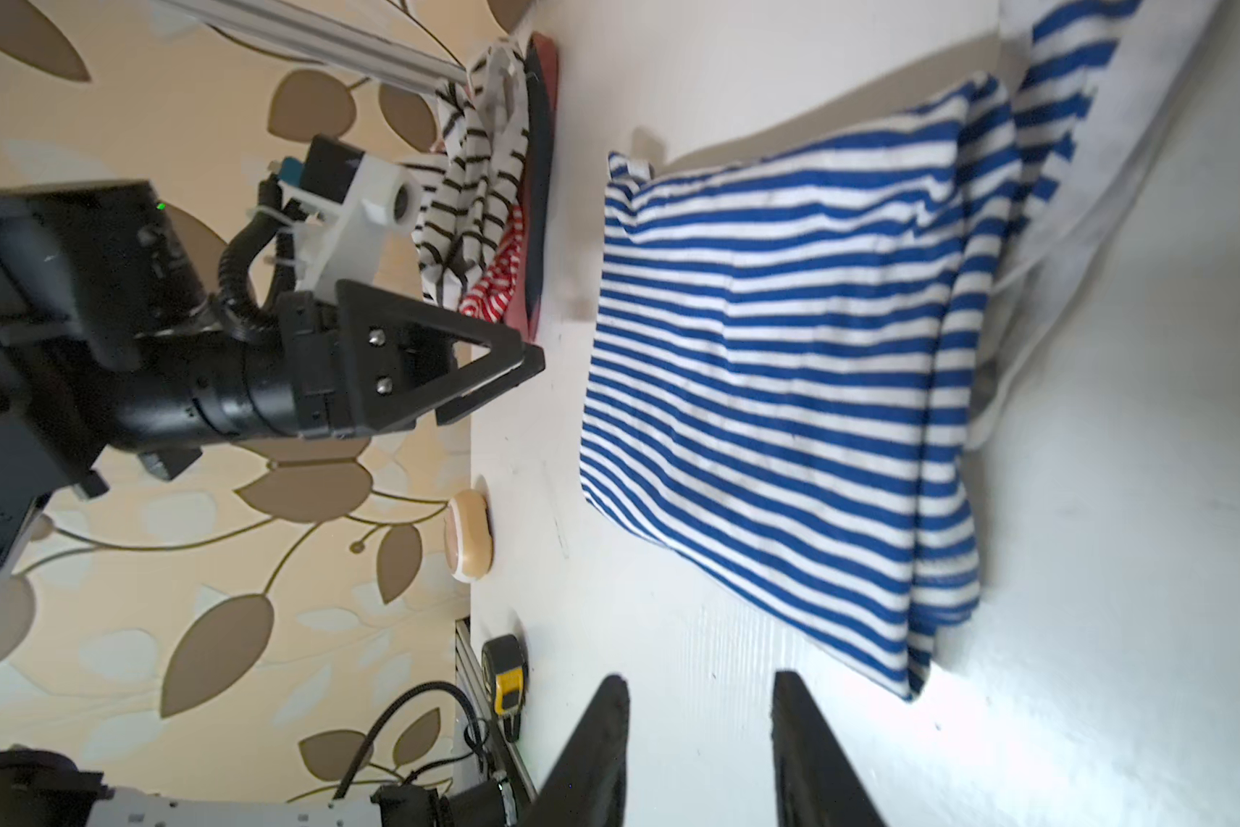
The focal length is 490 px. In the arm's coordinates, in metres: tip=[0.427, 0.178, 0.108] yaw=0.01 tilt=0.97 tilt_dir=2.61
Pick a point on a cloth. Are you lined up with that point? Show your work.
Cloth: pixel (799, 276)
Spot straight below the gripper: (918, 601)
Gap right in the image ≈ -0.043 m
Gap up in the image ≈ 0.101 m
Image right, in the arm's axes = (cos(yaw), sin(yaw)) = (cos(0.01), sin(0.01)) = (1.000, 0.010)
Image up, in the arm's axes = (-sin(yaw), cos(yaw)) = (-0.010, 1.000)
Move = gap right × image right + gap up × image up = -0.043 × (1.000, 0.010) + 0.101 × (-0.010, 1.000) = (-0.044, 0.101) m
Goal = tip + move = (0.427, 0.178) + (-0.044, 0.101) = (0.383, 0.279) m
Length of the move = √((-0.044)² + 0.101²) = 0.110 m
Lined up (within 0.02 m)? 0.110 ≥ 0.02, so no
